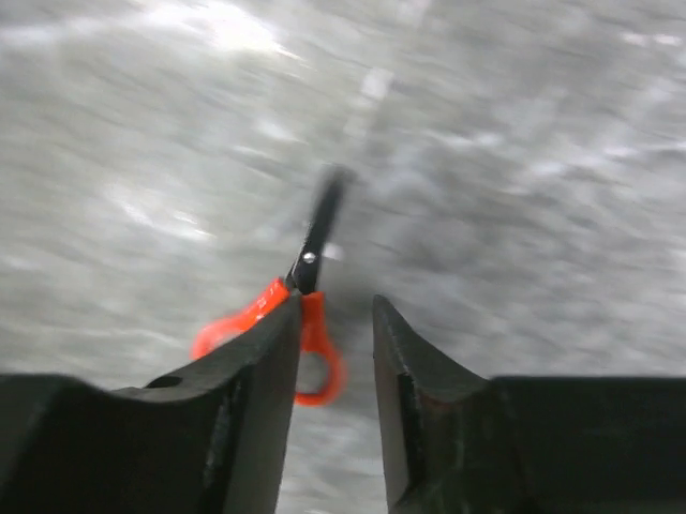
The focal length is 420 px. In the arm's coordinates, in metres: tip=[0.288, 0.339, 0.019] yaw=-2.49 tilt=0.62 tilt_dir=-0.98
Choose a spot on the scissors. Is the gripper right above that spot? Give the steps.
Scissors: at (301, 277)
Where the gripper would land: (335, 303)
Gap right in the picture: about -0.012 m
Gap up in the picture: about 0.010 m
Picture right, in the arm's axes = (cos(yaw), sin(yaw)) = (cos(-2.49), sin(-2.49)) = (-0.795, -0.606)
Picture up, in the arm's axes = (-sin(yaw), cos(yaw)) = (0.606, -0.795)
Move = gap right * picture right + gap up * picture up = -0.012 * (-0.795, -0.606) + 0.010 * (0.606, -0.795) = (0.016, -0.001) m
Target = tip + move = (0.288, 0.339) + (0.016, -0.001) = (0.304, 0.338) m
Length of the move = sqrt(0.016^2 + (-0.001)^2) = 0.016 m
Lined up (within 0.02 m)? 0.016 < 0.02, so yes
